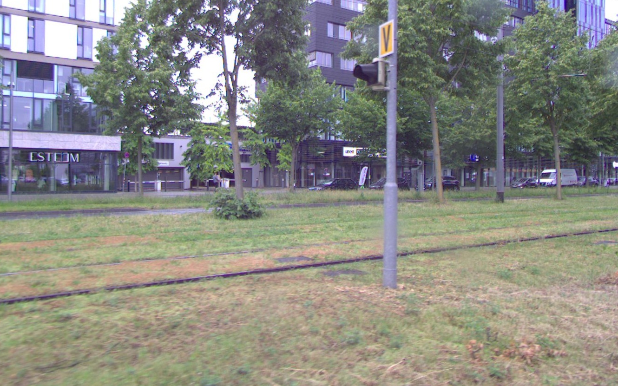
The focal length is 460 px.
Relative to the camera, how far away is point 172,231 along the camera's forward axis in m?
9.35

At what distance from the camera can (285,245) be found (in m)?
7.97

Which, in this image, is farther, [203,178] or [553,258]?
[203,178]

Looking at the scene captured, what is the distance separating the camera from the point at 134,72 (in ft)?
73.6

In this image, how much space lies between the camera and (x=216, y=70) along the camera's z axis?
1430cm

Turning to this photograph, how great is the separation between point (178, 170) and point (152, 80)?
99.4 feet

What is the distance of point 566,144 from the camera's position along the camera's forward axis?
171 ft

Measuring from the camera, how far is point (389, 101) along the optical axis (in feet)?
18.5

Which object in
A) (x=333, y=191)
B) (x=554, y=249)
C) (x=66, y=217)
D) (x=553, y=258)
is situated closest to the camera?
(x=553, y=258)

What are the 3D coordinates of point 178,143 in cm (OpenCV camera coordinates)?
(-1466, -532, 5005)

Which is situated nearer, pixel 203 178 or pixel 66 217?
pixel 66 217

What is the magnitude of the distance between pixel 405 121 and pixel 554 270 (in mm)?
28084

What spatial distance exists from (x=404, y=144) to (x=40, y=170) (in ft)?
103

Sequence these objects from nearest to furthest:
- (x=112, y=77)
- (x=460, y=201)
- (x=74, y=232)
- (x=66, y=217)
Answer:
(x=74, y=232) < (x=66, y=217) < (x=460, y=201) < (x=112, y=77)

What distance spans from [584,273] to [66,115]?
43.1 metres

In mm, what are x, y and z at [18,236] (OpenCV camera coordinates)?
(-5641, 817, 8452)

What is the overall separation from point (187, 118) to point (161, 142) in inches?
1165

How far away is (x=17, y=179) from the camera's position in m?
32.2

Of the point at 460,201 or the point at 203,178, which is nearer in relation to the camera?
the point at 460,201

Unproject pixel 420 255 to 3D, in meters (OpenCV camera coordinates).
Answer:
(1.79, 0.97, 7.70)

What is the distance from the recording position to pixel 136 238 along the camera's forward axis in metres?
8.71

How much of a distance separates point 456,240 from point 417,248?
179 centimetres

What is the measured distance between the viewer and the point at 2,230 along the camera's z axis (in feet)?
29.1
